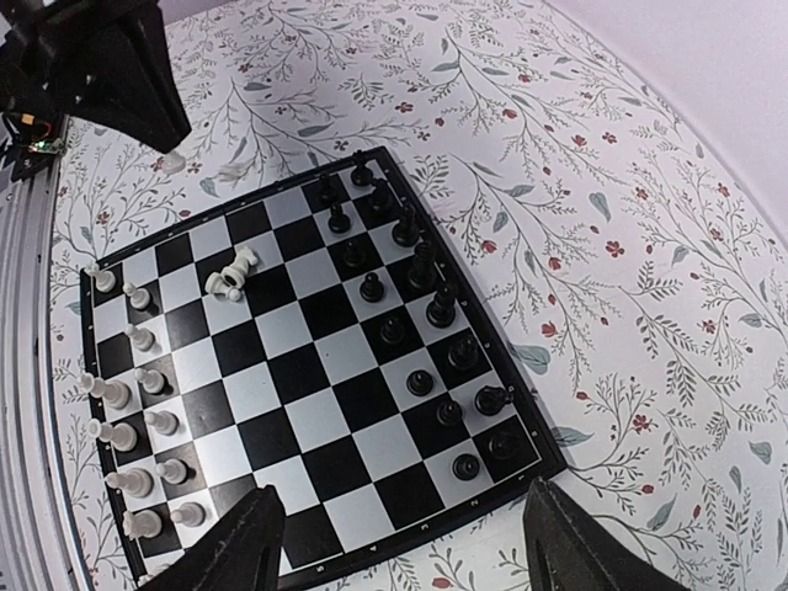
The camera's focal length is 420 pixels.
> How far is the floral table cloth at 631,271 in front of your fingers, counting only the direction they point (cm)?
It's 21.9 centimetres.
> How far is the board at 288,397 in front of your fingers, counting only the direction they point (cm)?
It's 13.2 centimetres.
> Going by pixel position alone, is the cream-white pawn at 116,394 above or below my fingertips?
In the photo, the cream-white pawn at 116,394 is above the fingertips.
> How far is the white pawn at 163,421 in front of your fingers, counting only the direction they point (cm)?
It's 10.8 centimetres.
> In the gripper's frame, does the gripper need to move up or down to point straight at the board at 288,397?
Move the gripper down.
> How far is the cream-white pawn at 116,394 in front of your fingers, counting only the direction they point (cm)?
It's 11.9 centimetres.
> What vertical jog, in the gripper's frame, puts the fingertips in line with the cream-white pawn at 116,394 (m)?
It's 0.073 metres down.
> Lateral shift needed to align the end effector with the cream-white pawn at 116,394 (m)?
0.186 metres to the left, roughly.
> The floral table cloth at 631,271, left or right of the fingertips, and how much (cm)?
Should be 19.0 centimetres to the right.
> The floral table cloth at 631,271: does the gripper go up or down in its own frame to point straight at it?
It's down in the gripper's frame.
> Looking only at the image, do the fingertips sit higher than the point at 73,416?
No.
